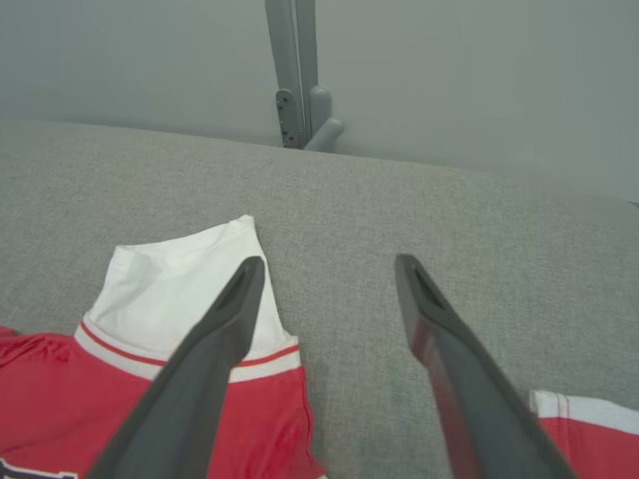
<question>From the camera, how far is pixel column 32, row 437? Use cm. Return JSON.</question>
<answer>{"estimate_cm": 19.4}</answer>
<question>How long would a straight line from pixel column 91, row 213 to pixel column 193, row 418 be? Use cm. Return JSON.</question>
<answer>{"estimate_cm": 28.3}</answer>
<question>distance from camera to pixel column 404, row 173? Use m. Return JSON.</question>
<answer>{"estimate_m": 0.337}</answer>
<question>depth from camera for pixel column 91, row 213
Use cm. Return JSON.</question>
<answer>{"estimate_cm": 27.8}</answer>
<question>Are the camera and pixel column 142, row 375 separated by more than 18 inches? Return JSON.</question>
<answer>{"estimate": false}</answer>
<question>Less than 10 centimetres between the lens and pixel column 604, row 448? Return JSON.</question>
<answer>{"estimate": false}</answer>
